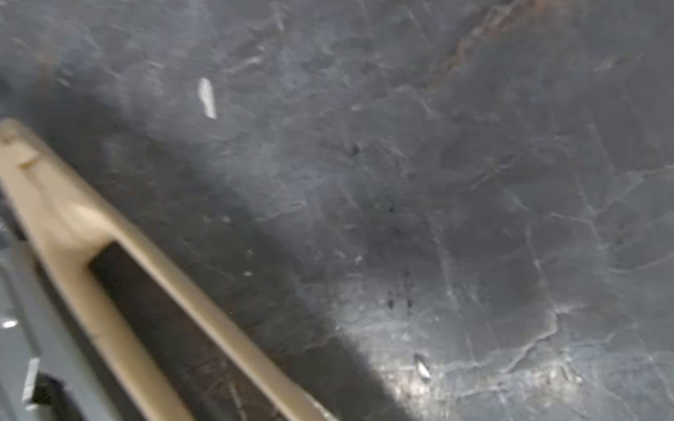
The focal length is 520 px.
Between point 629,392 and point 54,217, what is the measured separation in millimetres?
139

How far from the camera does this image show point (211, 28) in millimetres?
122

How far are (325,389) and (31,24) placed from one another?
11.2 centimetres

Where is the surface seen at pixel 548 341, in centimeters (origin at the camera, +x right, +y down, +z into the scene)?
(5.2, 2.9, 12.3)

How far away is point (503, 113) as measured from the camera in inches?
4.47

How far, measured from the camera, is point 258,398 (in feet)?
0.464

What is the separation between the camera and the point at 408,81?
116mm

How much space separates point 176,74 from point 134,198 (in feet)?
0.104

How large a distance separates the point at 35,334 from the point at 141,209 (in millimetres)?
35

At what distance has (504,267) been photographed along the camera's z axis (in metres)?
0.121

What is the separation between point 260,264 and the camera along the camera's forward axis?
0.133m

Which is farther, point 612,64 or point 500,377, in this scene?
point 500,377

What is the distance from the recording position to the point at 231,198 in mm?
131

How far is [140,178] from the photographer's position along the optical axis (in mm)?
134

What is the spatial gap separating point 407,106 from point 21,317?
0.327 ft

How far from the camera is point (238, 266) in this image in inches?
5.29

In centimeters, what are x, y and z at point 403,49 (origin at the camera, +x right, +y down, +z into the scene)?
(1.6, -3.4, 11.5)

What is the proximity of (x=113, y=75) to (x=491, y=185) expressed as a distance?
0.095 metres

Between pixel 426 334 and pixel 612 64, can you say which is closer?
pixel 612 64

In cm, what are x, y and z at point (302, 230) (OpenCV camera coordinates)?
(-0.8, 0.4, 12.9)
